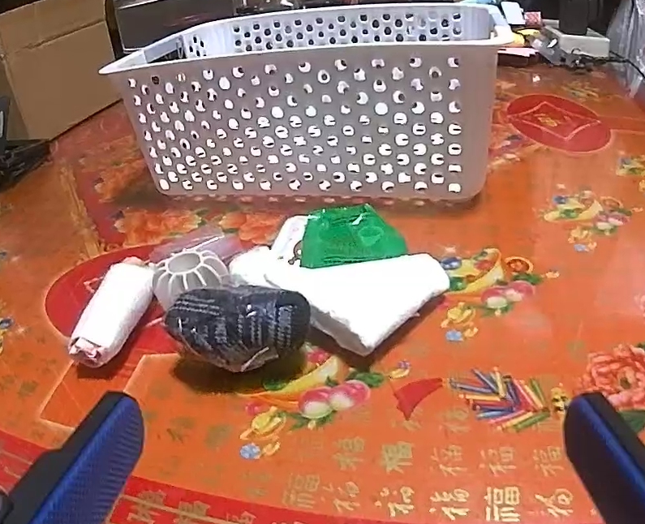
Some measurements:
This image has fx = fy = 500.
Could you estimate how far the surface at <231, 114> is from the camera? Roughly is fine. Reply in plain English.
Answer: Approximately 33 cm.
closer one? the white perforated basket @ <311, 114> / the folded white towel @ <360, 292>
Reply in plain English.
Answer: That's the folded white towel.
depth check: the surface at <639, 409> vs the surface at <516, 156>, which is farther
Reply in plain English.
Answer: The surface at <516, 156>, I'd say.
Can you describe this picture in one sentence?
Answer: Two blue and black gripper fingers reach toward a small pile of items, including a white cloth, a dark rolled bundle and a green packet, in front of a pale basket full of holes on a bright orange patterned tablecloth.
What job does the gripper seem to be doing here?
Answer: Probably tidying small items into a container.
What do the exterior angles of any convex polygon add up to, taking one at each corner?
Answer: They always add up to 360 degrees.
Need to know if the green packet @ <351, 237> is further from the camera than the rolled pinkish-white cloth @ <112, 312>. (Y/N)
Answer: Y
